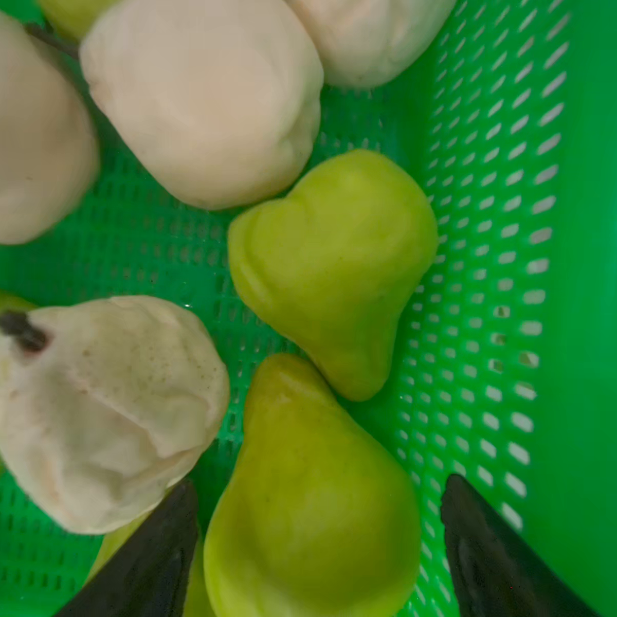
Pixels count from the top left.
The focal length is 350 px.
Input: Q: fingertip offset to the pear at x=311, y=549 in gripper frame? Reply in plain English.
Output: The arm brings its fingertips to the pear at x=311, y=549 by translating the gripper 0.1 inches to the left, 0.3 inches down and 0.3 inches back.
